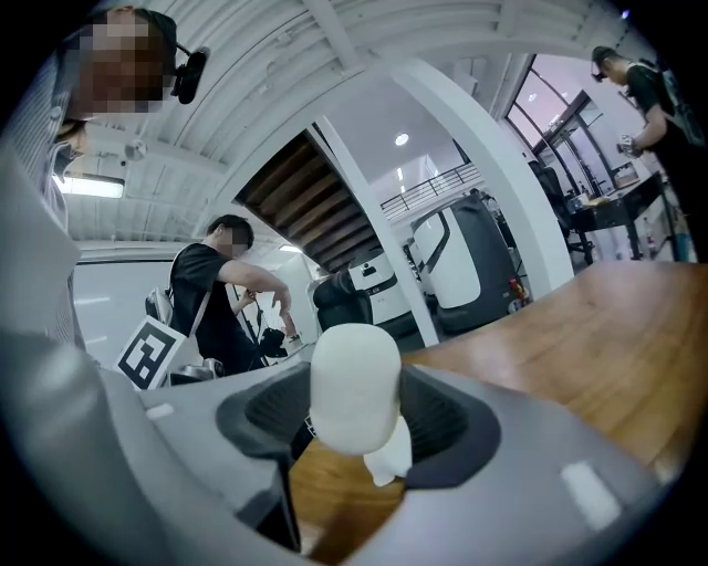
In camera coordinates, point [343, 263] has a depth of 10 ft.
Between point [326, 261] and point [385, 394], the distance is 10 ft.
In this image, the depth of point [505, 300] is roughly 3 ft.
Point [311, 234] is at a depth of 8 ft.
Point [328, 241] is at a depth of 9 ft.
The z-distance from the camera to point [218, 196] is 5 ft.
